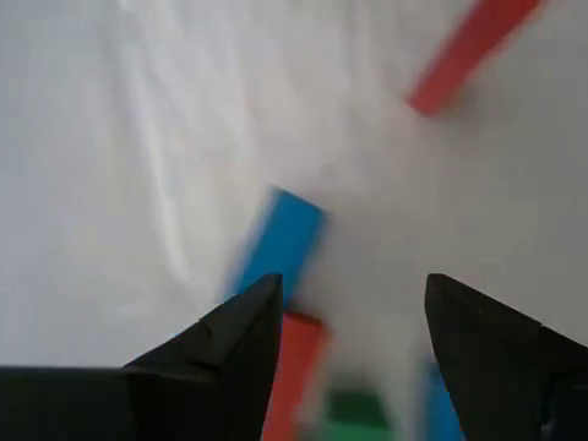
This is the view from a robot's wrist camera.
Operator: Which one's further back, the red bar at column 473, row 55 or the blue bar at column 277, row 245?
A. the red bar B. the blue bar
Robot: B
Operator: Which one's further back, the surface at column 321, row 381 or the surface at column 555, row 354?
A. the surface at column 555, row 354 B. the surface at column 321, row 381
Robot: B
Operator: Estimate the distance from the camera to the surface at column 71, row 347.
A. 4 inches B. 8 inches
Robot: B
